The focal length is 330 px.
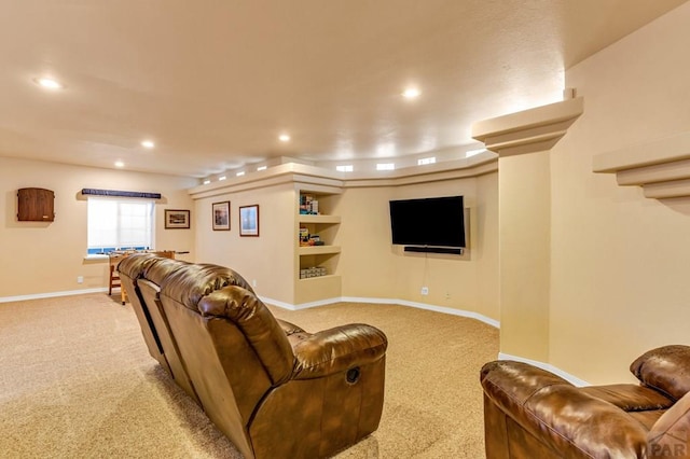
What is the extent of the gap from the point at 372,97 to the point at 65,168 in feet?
20.4

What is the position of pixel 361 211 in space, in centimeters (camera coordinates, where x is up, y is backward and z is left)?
(31, -568, -29)

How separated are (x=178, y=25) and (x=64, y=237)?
605 centimetres

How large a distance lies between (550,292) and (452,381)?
3.61 ft

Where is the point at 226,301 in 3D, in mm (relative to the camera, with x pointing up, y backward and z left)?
(-282, -1295, 465)

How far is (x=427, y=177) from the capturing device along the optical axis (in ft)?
16.5

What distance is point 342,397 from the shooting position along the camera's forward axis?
1.73 m

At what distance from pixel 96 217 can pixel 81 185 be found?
667 millimetres

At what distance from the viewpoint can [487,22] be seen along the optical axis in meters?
2.00

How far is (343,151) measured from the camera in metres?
5.22

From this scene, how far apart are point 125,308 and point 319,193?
3565 mm

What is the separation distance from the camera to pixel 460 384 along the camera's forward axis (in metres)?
2.65

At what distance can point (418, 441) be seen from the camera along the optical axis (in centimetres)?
192

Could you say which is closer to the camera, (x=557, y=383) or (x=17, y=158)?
(x=557, y=383)

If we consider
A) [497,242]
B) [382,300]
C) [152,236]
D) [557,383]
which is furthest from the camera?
[152,236]

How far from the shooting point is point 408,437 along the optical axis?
1.95 m

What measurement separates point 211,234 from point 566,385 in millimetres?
6854

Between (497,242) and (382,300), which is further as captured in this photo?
(382,300)

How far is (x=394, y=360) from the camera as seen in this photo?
3121 mm

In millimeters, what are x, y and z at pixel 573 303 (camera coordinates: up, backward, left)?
(-573, -2553, -1770)

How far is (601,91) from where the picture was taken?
7.66 feet

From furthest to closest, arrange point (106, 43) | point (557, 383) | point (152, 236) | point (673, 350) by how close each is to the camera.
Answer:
point (152, 236)
point (106, 43)
point (673, 350)
point (557, 383)
